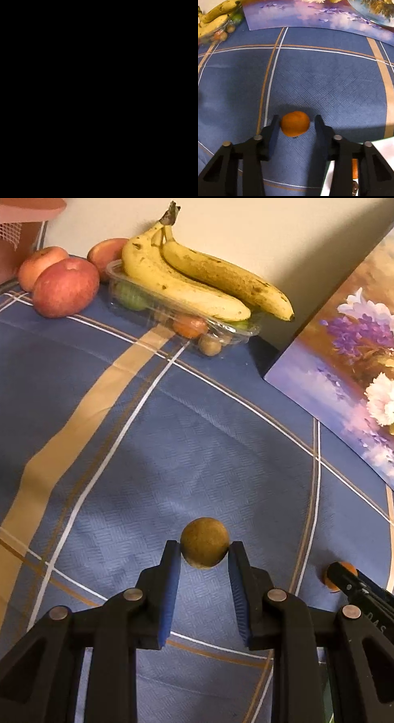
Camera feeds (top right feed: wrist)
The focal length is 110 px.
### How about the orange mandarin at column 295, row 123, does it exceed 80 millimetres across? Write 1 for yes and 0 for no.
0

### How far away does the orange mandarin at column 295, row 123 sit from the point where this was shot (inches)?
4.3 inches

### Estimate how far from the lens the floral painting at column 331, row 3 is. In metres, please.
0.145 metres

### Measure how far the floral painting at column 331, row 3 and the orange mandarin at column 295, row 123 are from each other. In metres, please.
0.219 metres

